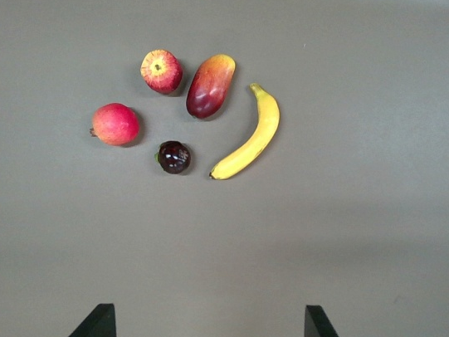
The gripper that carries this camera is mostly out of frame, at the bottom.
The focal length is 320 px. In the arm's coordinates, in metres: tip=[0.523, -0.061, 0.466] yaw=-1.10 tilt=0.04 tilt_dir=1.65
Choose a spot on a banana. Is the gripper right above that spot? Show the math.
Banana: pixel (248, 151)
Going straight down, the gripper lands at: (233, 213)
Offset right in the image ≈ 0.032 m
Offset up in the image ≈ 0.117 m
Image right, in the arm's axes = (cos(yaw), sin(yaw)) = (cos(-1.10), sin(-1.10)) = (0.454, -0.891)
Image up, in the arm's axes = (-sin(yaw), cos(yaw)) = (0.891, 0.454)
Move = offset right × image right + offset up × image up = 0.032 × (0.454, -0.891) + 0.117 × (0.891, 0.454) = (0.119, 0.025) m
New position = tip + move = (0.523, -0.061) + (0.119, 0.025) = (0.642, -0.036) m
Length of the move = √(0.119² + 0.025²) = 0.122 m
Lined up (within 0.02 m)? 0.122 ≥ 0.02, so no
